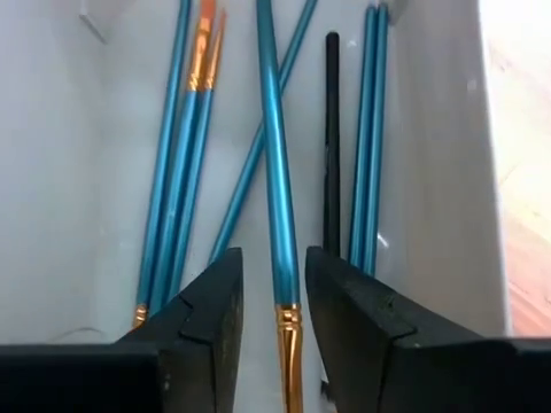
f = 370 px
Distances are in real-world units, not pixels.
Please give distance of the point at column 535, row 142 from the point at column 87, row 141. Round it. 18 cm
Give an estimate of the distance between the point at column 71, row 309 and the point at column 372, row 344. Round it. 11 cm
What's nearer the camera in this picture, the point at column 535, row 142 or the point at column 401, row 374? the point at column 401, row 374
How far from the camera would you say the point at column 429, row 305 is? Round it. 13 cm
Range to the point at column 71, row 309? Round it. 13 cm
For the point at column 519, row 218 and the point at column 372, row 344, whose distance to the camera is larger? the point at column 519, row 218
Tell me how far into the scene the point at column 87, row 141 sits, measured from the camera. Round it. 15 cm
